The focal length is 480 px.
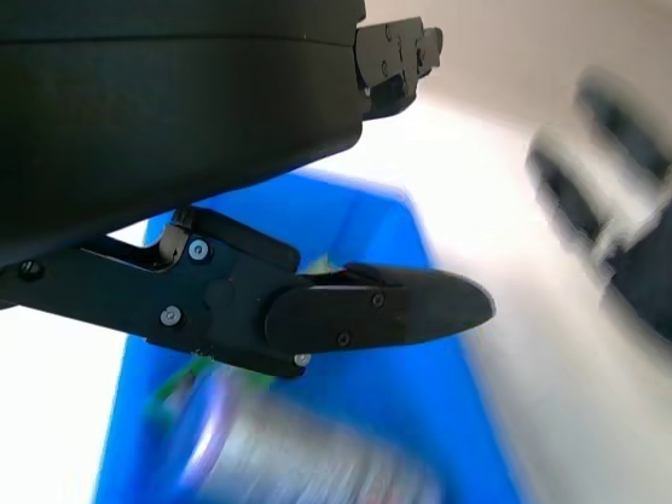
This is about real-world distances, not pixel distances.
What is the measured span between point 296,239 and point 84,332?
0.471ft

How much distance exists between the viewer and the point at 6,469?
7.71 inches

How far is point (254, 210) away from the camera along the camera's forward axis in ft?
0.989

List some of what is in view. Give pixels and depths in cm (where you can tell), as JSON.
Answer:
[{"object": "can", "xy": [302, 476]}, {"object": "blue tray", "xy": [376, 225], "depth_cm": 33.0}]

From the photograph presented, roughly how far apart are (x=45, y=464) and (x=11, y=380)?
4.6 cm

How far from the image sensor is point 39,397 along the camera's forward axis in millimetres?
221

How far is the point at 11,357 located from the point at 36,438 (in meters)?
0.046

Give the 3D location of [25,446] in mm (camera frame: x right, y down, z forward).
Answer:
(-137, 86, 204)

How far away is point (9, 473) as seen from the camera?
196 mm

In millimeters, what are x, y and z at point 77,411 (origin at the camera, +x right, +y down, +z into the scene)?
(-124, 77, 223)

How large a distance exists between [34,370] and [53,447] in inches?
1.65

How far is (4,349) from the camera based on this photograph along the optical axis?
0.230m

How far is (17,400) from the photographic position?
0.216 m

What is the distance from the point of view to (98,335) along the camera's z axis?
252 millimetres

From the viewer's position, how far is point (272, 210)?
0.305 meters
